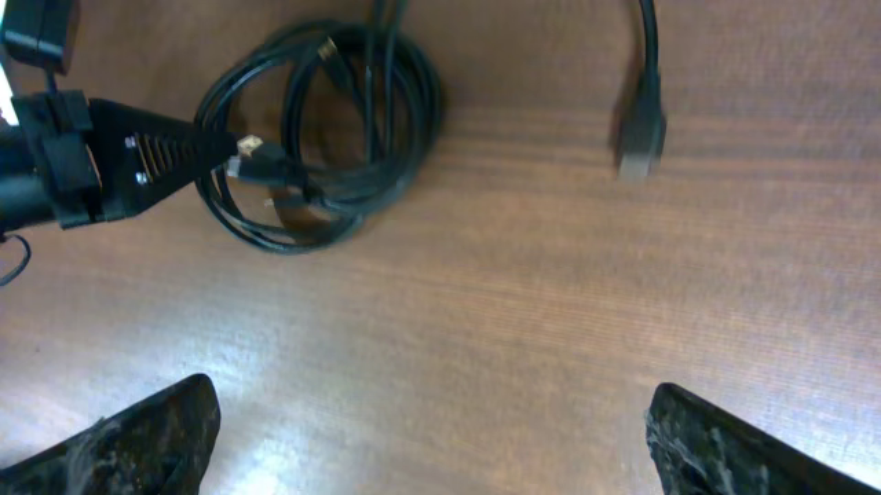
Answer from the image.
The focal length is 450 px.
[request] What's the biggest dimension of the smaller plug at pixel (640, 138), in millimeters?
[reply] My estimate is 52 millimeters.
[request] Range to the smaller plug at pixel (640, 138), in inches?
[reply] The smaller plug at pixel (640, 138) sits about 8.8 inches away.
